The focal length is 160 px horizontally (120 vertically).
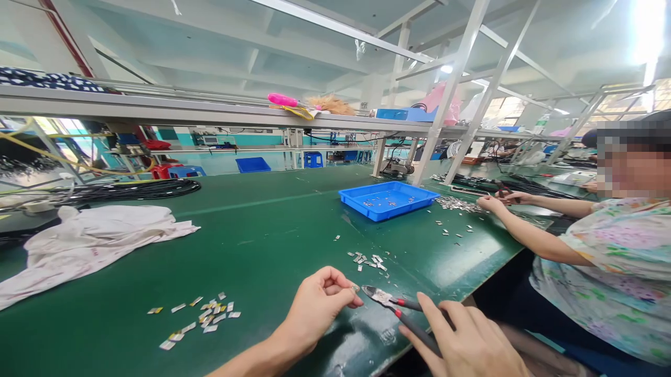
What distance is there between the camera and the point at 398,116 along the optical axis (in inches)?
26.80

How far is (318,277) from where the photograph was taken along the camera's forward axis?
239 mm

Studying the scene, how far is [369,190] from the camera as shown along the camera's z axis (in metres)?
0.800

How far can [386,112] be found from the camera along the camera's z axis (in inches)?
27.10

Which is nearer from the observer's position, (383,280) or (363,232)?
(383,280)

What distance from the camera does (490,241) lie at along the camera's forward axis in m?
0.470

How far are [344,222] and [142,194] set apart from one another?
941 mm

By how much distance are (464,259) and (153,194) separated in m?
1.189

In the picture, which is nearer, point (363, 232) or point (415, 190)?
point (363, 232)

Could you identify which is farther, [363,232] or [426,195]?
[426,195]

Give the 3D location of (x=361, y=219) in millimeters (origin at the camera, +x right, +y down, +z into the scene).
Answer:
(86, 147, 568)

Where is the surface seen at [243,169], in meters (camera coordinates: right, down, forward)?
(-1.678, -0.435, 2.924)

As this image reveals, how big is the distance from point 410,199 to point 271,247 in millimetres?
611

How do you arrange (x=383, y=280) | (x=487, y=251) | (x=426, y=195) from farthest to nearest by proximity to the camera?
(x=426, y=195) → (x=487, y=251) → (x=383, y=280)

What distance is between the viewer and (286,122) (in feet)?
1.598

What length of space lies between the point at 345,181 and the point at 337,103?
0.562 m

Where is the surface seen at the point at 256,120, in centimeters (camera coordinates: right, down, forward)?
(-23.8, -26.6, 48.0)

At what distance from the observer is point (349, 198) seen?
25.62 inches

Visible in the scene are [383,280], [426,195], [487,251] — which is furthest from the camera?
[426,195]

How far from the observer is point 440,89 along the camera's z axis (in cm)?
81.3

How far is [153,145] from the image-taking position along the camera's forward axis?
230.3 centimetres

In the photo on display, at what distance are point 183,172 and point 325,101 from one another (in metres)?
2.786

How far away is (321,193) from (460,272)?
0.594 m
